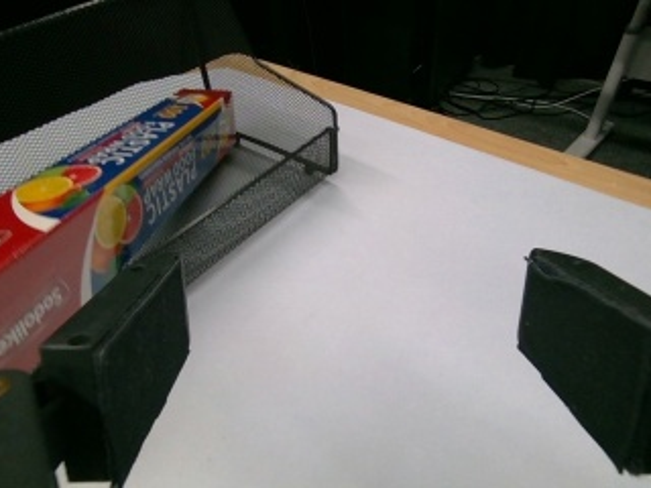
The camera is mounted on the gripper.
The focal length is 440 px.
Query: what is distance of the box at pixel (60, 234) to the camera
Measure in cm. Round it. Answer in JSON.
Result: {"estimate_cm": 23}
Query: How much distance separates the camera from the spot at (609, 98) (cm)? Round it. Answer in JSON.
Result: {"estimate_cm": 153}
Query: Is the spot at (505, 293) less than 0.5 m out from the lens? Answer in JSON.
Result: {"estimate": true}
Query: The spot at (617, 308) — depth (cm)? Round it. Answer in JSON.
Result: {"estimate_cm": 7}
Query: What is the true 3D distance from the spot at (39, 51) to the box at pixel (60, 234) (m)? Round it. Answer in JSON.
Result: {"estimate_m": 0.19}
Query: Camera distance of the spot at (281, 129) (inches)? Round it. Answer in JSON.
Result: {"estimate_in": 17}
